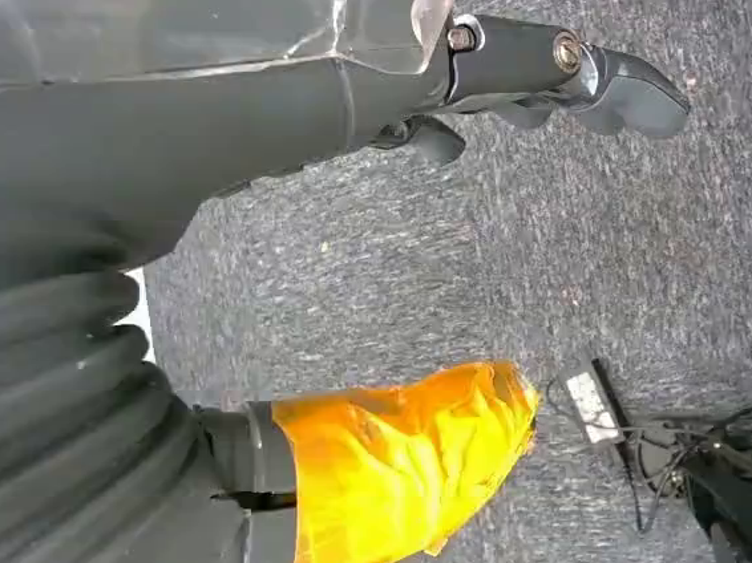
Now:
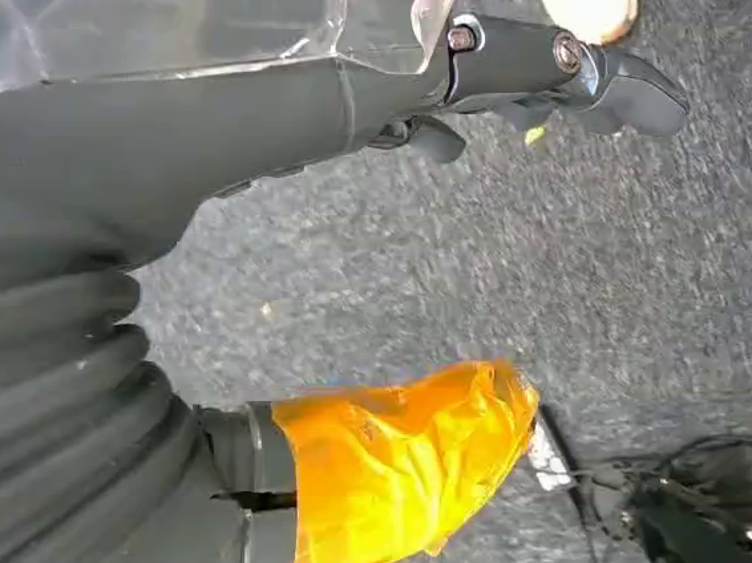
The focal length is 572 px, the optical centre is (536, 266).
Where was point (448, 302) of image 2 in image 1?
[504, 249]
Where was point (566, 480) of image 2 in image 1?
[614, 434]
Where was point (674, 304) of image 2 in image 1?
[739, 266]
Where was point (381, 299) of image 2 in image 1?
[438, 243]
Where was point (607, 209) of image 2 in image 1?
[675, 162]
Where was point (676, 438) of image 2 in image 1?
[731, 403]
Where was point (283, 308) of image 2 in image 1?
[341, 247]
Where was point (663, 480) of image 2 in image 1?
[715, 443]
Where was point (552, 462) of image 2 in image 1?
[601, 416]
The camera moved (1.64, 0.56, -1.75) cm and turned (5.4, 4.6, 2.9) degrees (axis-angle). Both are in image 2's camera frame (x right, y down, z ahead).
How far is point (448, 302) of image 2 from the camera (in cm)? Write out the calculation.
Same point in image 1: (504, 249)
Lens distortion: small
Without the rotation = (504, 249) rotated by (-5.4, -4.6, -2.9) degrees = (458, 306)
Shift in x = 458 - 448 = 10 px
Pixels from centre = 458 - 536 = -78 px
Depth = (focal length × move right - pixels from centre × move ahead) / shift = (572 × 1.64 - (-78) × (-1.75)) / 10 = (938.08 - 136.5) / 10 = 801.58 / 10 = 80.2 cm
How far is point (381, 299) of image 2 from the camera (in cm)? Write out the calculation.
Same point in image 1: (438, 243)
Lens distortion: small
Without the rotation = (438, 243) rotated by (-5.4, -4.6, -2.9) degrees = (390, 303)
Shift in x = 390 - 381 = 9 px, too small to triangulate
Depth ≈ 85.3 cm
